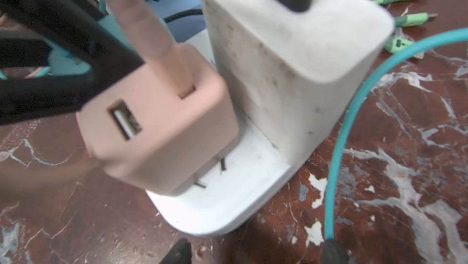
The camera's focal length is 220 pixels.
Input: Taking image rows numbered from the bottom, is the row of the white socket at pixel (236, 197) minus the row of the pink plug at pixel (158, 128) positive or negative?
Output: negative
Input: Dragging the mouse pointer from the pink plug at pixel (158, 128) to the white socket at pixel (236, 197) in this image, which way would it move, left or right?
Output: right
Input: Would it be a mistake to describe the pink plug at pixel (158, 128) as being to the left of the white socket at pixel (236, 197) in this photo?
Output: no
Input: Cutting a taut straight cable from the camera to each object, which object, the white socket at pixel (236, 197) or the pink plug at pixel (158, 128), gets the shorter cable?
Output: the pink plug
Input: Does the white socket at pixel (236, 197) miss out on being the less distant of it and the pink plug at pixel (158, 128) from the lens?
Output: yes
